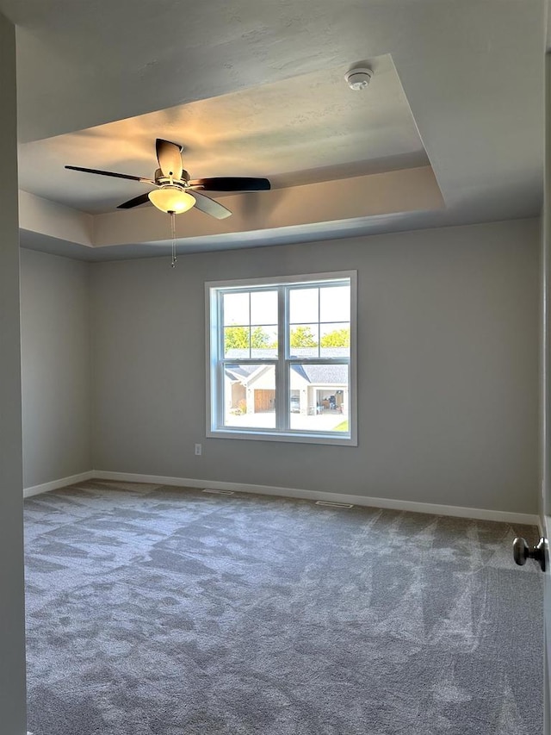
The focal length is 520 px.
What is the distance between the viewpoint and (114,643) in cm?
250

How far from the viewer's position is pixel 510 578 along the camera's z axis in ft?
10.5

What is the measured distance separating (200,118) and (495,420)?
3277 mm

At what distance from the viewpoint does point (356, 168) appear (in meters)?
3.99

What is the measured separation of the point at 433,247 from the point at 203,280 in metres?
2.37

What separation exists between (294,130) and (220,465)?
136 inches

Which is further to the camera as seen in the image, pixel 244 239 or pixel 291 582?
pixel 244 239

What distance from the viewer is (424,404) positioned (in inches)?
182

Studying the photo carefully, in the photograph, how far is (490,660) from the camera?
2.35 m

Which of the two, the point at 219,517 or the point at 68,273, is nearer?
the point at 219,517

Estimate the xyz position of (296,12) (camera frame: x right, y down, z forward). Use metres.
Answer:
(0.07, -1.15, 1.69)

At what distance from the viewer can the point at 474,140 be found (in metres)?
2.74

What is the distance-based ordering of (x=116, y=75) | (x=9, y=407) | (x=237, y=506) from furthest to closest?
(x=237, y=506) → (x=116, y=75) → (x=9, y=407)

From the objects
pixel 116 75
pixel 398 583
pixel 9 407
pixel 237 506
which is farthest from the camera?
pixel 237 506

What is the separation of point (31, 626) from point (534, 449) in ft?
12.5

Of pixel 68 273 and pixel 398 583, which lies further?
pixel 68 273

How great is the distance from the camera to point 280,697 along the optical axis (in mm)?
2100

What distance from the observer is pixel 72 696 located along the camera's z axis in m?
2.11

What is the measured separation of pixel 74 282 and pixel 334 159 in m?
3.48

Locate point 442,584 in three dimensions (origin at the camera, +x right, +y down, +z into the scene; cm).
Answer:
(101, 131, 313)

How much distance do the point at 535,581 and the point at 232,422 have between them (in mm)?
3255

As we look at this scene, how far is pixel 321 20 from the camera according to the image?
1.73 m

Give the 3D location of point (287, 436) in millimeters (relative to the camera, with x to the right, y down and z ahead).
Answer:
(124, 685, 5164)
